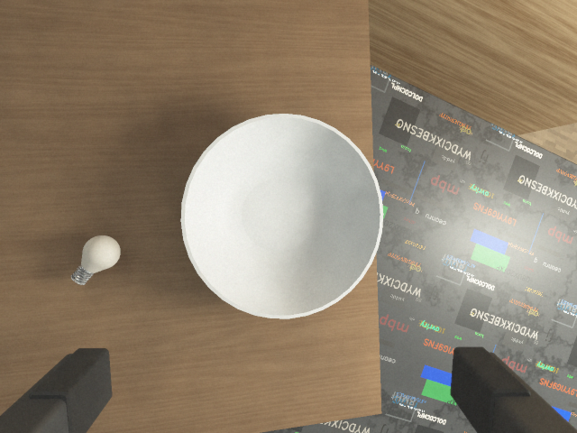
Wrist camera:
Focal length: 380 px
The end effector reaches the bowl located at (281, 216) with its fingertips after moving 0.001 m left, 0.004 m up and 0.269 m forward.
My fingers reach pixel (247, 15) once I move 0.033 m left, 0.195 m up and 0.288 m forward.
Distance from the claw tips to the bulb located at (96, 258) is estimated at 0.266 m.
From the wrist cam's viewpoint, getting the tool on pixel (168, 174) means going up.
Relative to the gripper, pixel (168, 174) is on the left.
Right now, pixel (368, 364) is 0.326 m from the gripper tips.
